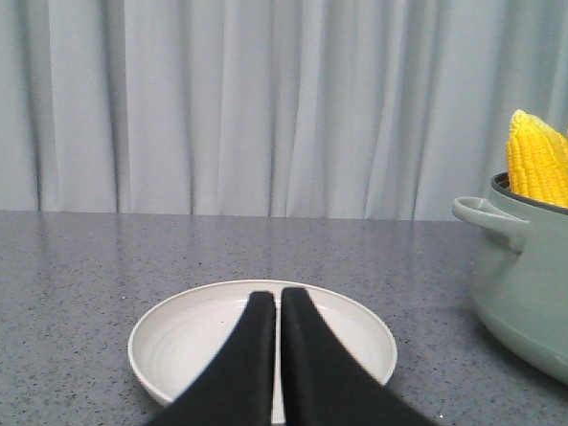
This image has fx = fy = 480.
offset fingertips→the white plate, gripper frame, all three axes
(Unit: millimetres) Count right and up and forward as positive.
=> -75, -171, +219
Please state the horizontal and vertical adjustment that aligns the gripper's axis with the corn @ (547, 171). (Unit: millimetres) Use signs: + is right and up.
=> +225, -50
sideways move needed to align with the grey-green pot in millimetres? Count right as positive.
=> +185
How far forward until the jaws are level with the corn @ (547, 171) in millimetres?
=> 269
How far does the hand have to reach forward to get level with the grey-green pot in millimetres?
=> 194
